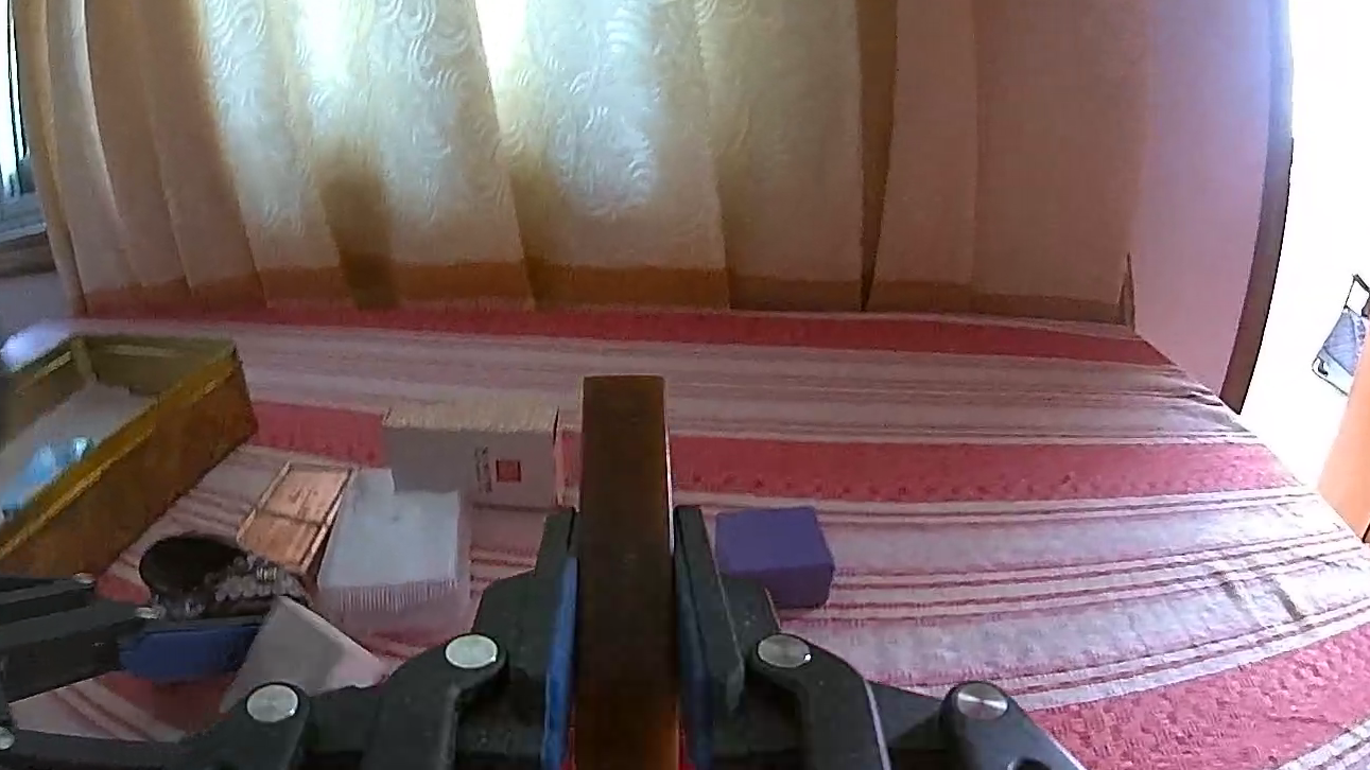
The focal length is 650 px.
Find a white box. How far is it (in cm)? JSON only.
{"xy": [489, 448], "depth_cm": 27.2}
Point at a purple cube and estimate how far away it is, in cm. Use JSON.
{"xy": [778, 547], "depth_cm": 22.5}
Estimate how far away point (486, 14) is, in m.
0.43
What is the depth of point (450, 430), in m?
0.27
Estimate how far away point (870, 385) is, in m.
0.38
